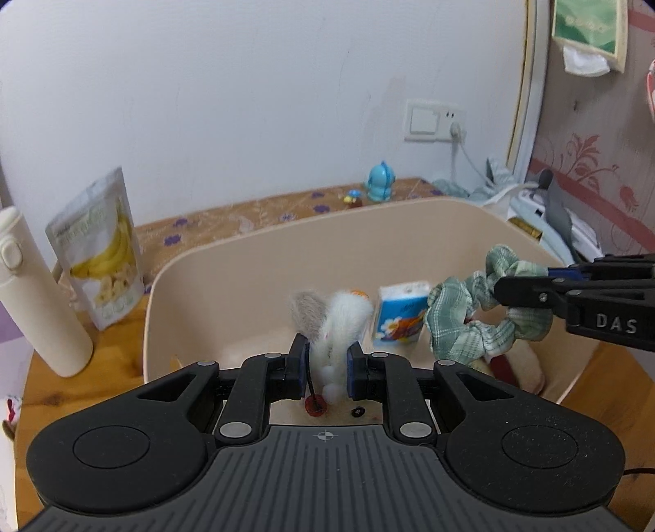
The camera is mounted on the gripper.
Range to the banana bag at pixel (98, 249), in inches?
10.2 inches
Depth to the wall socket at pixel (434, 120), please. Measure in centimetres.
57.8 centimetres
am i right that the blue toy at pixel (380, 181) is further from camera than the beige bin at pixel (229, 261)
yes
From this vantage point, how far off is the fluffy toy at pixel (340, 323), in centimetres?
13.7 centimetres
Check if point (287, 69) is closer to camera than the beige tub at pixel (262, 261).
no
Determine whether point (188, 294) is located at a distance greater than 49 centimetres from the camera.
no
